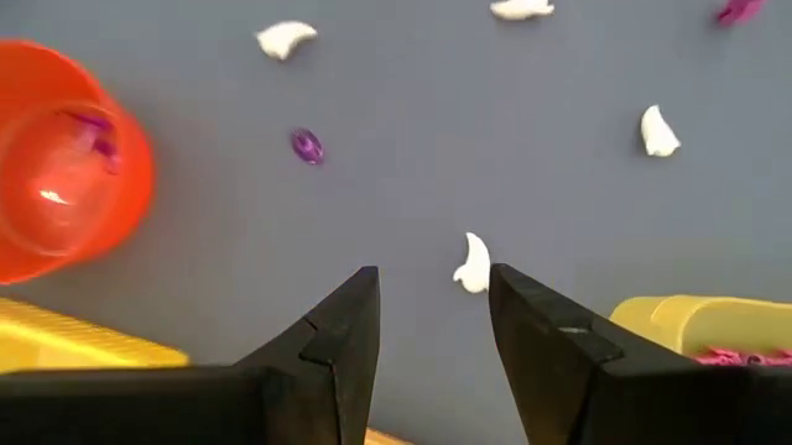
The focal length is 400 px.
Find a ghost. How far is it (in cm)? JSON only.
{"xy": [472, 262], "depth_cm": 21.9}
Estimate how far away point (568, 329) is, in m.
0.070
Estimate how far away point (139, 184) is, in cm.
21.2
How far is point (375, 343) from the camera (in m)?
0.096
